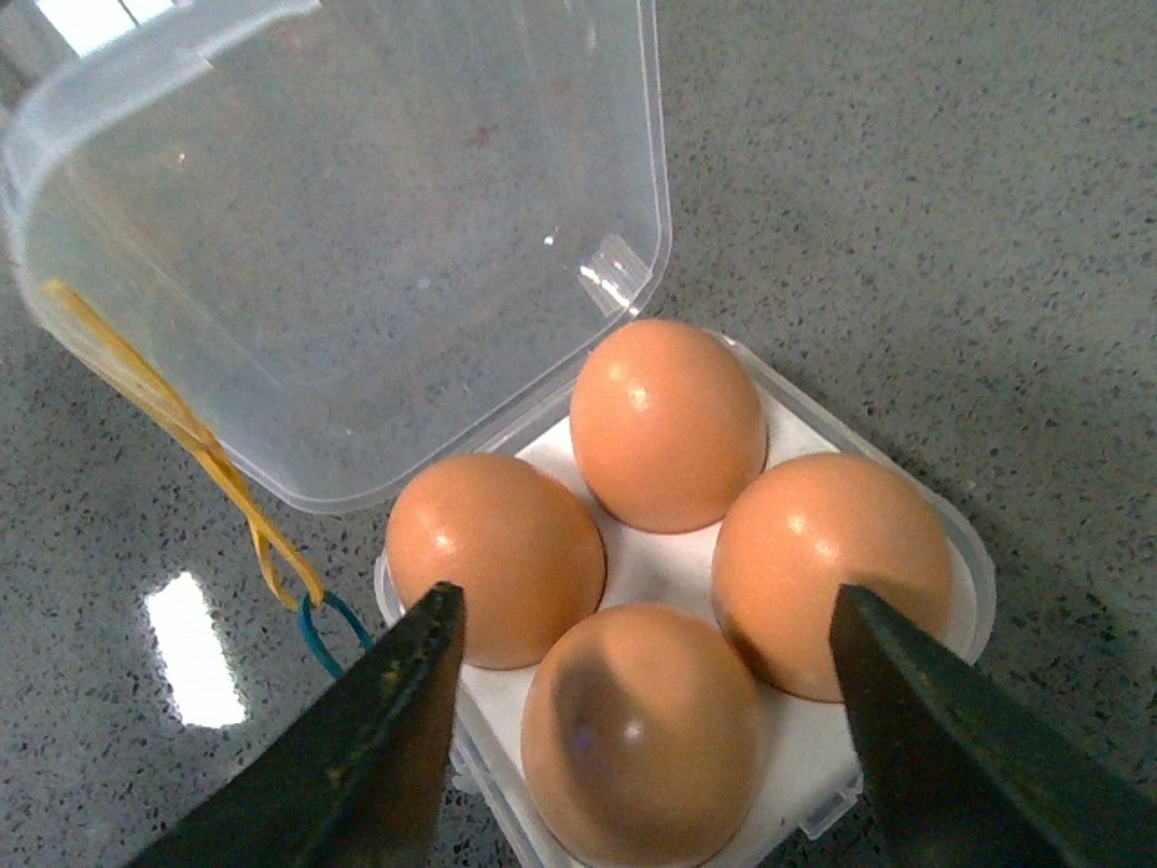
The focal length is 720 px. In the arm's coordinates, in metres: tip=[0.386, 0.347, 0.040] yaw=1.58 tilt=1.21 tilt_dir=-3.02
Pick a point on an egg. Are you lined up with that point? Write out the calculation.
Egg: at (633, 742)
Spot straight below the gripper: (656, 651)
Error right in the image ≈ -0.004 m
Error up in the image ≈ -0.013 m
Image right, in the arm's axes = (cos(yaw), sin(yaw)) = (cos(1.58), sin(1.58)) = (-0.009, 1.000)
Image up, in the arm's axes = (-sin(yaw), cos(yaw)) = (-1.000, -0.009)
Move = error right * image right + error up * image up = -0.004 * (-0.009, 1.000) + (-0.013) * (-1.000, -0.009) = (0.013, -0.004) m
Goal = tip + move = (0.386, 0.347) + (0.013, -0.004) = (0.399, 0.343) m
Distance to move = sqrt(0.013^2 + (-0.004)^2) = 0.014 m
Lined up (within 0.02 m)? 0.014 < 0.02, so yes
